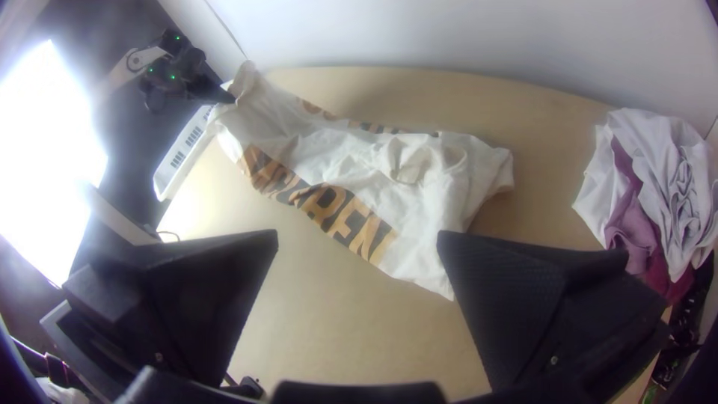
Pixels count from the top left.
<question>I'd like to know how much farther the spot at pixel [227, 179] is than the spot at pixel [353, 265] from where the camera is. [centimetres] A rough figure will do. Write numbers in words.</question>
<answer>Twenty-three centimetres.</answer>
<question>Could you estimate how far the spot at pixel [333, 268] is from the camera (centimetres)? A rough figure will do. Write numbers in words.</question>
<answer>Thirty-eight centimetres.</answer>
<question>What is the Euclidean distance between the t-shirt at [419, 218] and the spot at pixel [353, 265] (centimetres)? A rough figure will do. Write numbers in words.</question>
<answer>Twelve centimetres.</answer>
<question>Camera-to-spot at pixel [381, 167] range (centimetres)? A rough figure will do. Write numbers in words.</question>
<answer>Thirty-seven centimetres.</answer>
<question>Checking: how far is the t-shirt at [419, 218] from my camera right now (centimetres)? A rough figure will do. Write numbers in words.</question>
<answer>Thirty-three centimetres.</answer>
<question>If you stretched a string from the spot at pixel [333, 268] straight to the spot at pixel [381, 167], how long would it be (centimetres)? A rough figure will do. Write numbers in words.</question>
<answer>Seventeen centimetres.</answer>
